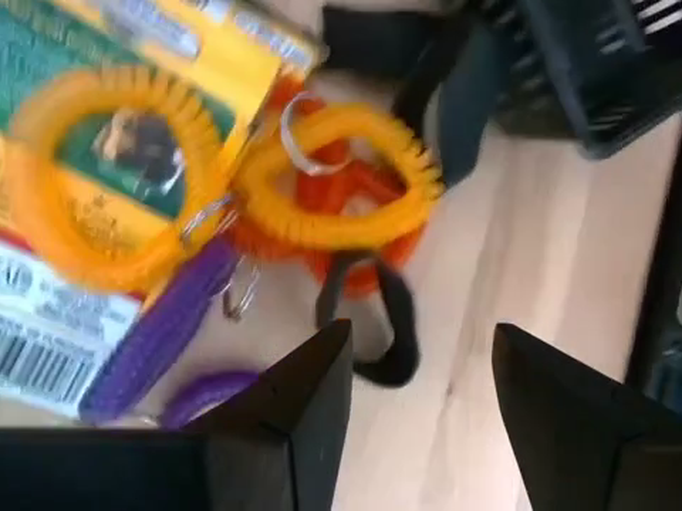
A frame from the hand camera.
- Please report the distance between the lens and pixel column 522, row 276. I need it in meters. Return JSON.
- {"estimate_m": 0.198}
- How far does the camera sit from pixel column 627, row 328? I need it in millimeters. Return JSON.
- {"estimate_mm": 215}
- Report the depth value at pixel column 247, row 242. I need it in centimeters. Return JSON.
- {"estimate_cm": 13.5}
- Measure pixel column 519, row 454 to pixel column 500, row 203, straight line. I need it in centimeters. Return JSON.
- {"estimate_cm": 12.8}
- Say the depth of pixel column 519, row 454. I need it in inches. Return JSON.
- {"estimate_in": 3.4}
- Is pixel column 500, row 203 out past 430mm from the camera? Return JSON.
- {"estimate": false}
